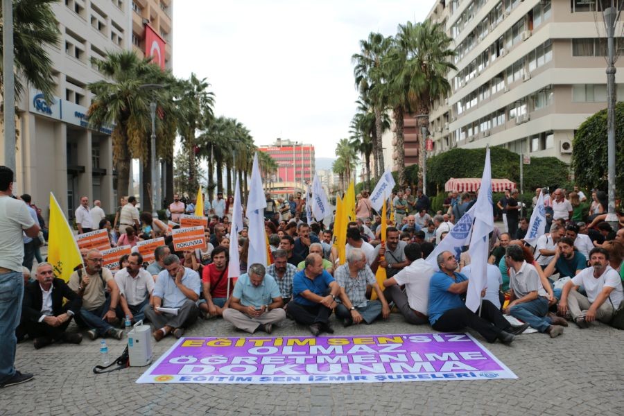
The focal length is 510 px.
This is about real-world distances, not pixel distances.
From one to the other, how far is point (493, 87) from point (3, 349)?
46.6 meters

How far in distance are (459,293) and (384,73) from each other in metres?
33.0

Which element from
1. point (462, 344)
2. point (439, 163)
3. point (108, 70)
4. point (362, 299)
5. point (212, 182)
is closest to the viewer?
point (462, 344)

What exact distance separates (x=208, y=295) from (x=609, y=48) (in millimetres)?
12247

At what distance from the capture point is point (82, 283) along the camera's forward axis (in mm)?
7777

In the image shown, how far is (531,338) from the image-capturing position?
701cm

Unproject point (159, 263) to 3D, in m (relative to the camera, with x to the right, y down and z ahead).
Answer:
(-2.64, 0.95, 8.90)

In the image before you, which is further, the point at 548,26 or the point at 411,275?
the point at 548,26

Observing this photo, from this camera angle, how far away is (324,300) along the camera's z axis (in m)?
7.52

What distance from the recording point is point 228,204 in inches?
915

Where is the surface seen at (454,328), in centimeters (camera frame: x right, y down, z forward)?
(201, 171, 726)

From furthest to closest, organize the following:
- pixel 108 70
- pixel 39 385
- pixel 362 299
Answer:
pixel 108 70 → pixel 362 299 → pixel 39 385

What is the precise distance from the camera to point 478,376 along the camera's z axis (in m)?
5.61

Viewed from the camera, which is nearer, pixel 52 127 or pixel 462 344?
pixel 462 344

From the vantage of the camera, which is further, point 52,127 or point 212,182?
point 212,182

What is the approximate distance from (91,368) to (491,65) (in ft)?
152

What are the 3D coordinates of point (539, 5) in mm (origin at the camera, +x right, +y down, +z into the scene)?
(15964, -14166, 36062)

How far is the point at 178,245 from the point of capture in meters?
10.3

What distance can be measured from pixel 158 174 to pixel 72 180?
20.9 feet

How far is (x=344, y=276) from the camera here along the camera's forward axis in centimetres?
809

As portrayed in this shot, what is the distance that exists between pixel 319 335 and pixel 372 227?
10138 millimetres

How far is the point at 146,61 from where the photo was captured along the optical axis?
1197 inches

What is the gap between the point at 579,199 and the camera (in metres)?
14.1
